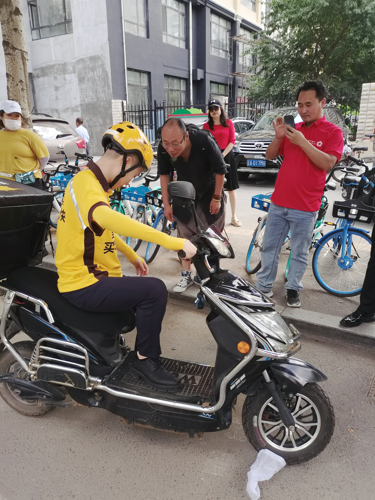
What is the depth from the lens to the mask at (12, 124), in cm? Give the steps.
Edge pixels: (3, 122), (21, 124)
Actual span across the view ≈ 15.0 cm
Span in the image = √((21 - 3)² + (124 - 122)²) = 18 px
Focal length ≈ 380 px
Depth = focal length · actual span / span in the image = 380 · 15.0 / 18 = 316.7 cm
